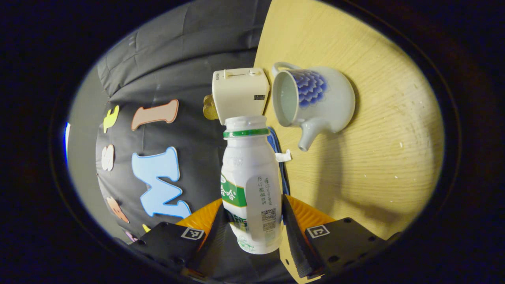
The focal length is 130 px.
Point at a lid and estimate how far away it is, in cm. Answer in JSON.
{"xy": [242, 125], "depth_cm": 9.1}
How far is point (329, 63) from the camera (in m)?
0.109
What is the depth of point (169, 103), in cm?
49.1
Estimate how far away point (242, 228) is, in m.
0.089
